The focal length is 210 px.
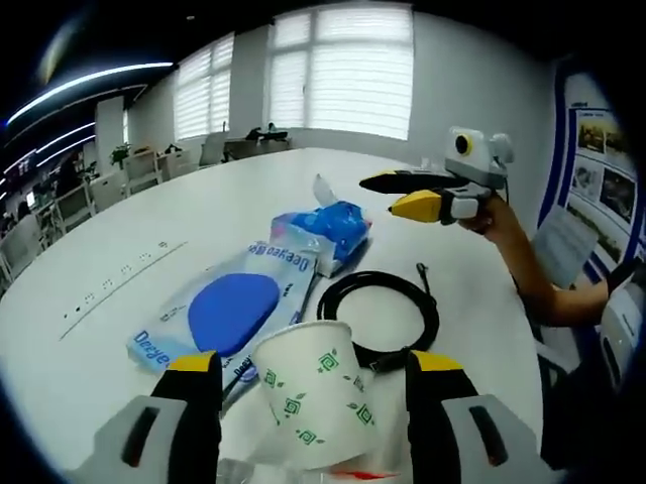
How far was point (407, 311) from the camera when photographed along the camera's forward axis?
229 millimetres

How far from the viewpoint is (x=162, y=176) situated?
2032 mm

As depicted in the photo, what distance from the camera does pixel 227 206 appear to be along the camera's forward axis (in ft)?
1.485

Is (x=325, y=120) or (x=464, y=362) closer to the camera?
(x=464, y=362)

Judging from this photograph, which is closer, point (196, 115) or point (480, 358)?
point (480, 358)

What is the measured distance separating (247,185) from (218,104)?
9.348 feet

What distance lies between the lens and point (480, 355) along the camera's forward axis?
0.171 metres

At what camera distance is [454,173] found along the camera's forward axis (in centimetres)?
22.7

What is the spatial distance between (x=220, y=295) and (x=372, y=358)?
0.532 ft

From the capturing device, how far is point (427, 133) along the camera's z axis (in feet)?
5.107

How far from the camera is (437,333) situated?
0.662 ft

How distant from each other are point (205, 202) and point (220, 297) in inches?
14.81

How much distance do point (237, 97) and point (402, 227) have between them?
2894 mm

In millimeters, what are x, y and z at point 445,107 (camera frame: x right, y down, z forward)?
(1144, -1341, 1336)

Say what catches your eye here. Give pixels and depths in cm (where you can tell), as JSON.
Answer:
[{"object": "coiled black cable", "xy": [389, 308]}, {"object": "flat wipes pack", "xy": [291, 285], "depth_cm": 23.6}, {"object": "white table", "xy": [151, 252], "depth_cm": 28.3}, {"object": "paper cup", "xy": [308, 403], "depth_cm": 9.1}]

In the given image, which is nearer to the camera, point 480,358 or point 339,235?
point 480,358

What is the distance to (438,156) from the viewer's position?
1.607 metres

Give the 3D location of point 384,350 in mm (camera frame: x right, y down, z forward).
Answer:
(62, 92, 185)
